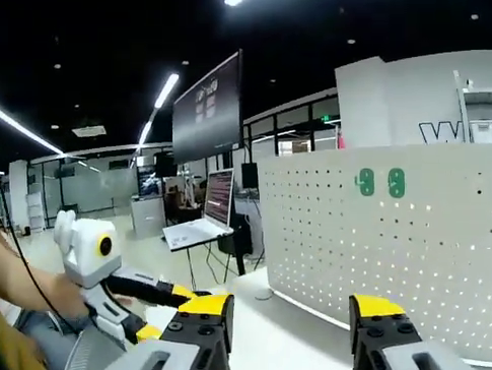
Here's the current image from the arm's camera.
Between the plate @ [439, 250] and the laptop @ [195, 232], which is at greater depth?
the laptop
For pixel [367, 86] and the large dark monitor @ [210, 107], which is farther from the camera?
pixel [367, 86]
How much farther off is pixel [195, 260] than pixel [320, 304]? Roughly is fine.
230 cm
Please determine how far apart pixel [195, 260] and the large dark monitor @ [210, 107] are. Roughly is fine.
237 cm
